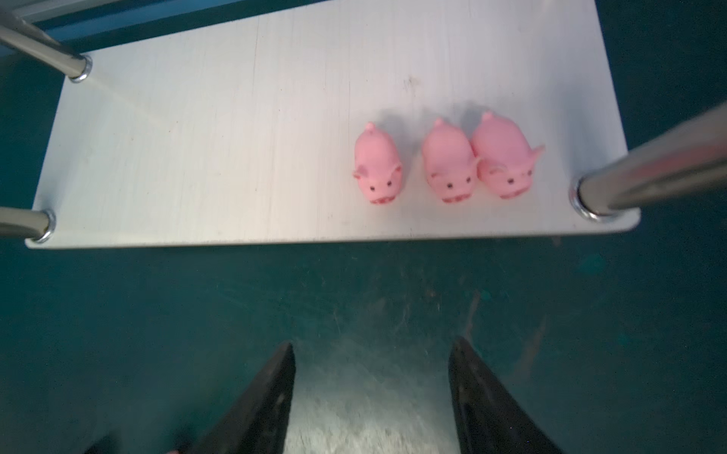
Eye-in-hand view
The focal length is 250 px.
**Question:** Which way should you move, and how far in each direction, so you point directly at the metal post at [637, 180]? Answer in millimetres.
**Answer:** Translate 130 mm to the right and 46 mm up.

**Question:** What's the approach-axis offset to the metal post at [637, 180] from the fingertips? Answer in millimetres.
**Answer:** Approx. 51 mm.

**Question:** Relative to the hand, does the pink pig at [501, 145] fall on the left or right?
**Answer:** It's right for the pink pig at [501, 145].

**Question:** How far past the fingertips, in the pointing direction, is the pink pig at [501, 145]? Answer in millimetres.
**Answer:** 90 mm more.

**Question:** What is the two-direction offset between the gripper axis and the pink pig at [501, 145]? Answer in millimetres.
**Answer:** In the tool frame, pointing the fingers straight at the pink pig at [501, 145] calls for a shift of 83 mm to the right and 52 mm up.

